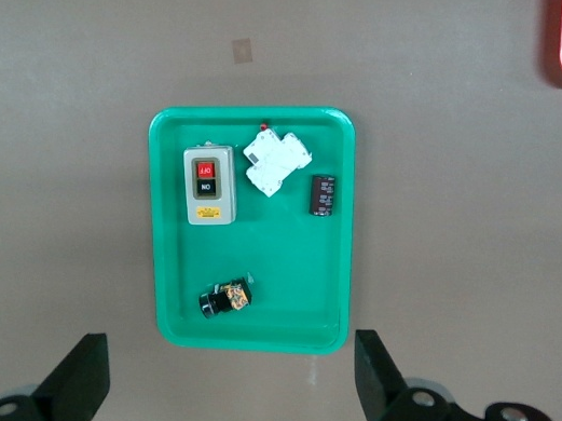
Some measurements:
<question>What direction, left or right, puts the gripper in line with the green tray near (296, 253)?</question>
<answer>I'd say right.</answer>
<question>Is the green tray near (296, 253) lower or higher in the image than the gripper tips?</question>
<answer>In the image, the green tray near (296, 253) appears higher than the gripper tips.</answer>
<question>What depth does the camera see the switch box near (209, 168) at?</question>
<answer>Roughly 519 millimeters.</answer>
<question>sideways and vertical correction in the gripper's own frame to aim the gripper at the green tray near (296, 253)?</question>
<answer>It's 59 millimeters to the right and 71 millimeters down.</answer>
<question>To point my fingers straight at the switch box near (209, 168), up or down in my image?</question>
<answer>Camera frame says up.</answer>
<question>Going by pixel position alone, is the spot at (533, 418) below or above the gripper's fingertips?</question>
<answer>In the frame, the spot at (533, 418) is below the gripper's fingertips.</answer>
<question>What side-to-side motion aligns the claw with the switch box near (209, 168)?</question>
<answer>About 53 millimeters to the left, I think.</answer>
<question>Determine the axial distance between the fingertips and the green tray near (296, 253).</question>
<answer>Looks like 404 millimeters.</answer>
